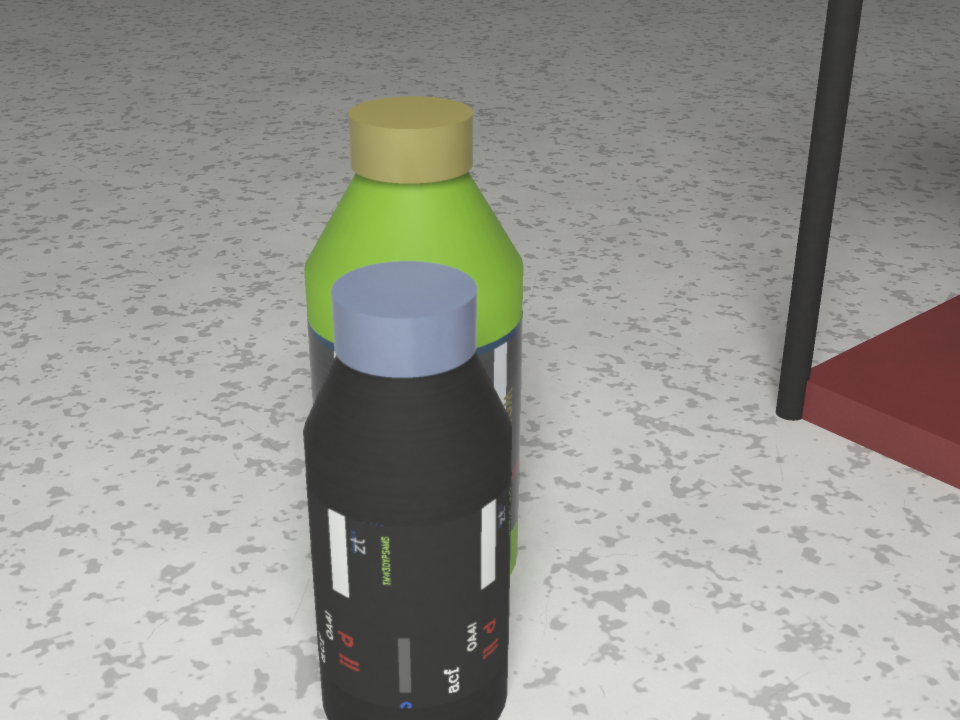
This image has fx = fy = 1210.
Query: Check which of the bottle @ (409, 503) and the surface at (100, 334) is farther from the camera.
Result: surface at (100, 334)
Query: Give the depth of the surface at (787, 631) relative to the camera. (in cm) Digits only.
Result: 31.9
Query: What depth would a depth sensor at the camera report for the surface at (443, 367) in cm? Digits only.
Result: 24.5
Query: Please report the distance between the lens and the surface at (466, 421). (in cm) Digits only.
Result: 24.9
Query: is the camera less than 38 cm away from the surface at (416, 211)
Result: yes
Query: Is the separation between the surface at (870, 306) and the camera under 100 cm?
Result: yes
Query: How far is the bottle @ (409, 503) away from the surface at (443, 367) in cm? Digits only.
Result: 2.9
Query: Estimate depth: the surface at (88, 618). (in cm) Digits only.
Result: 32.2
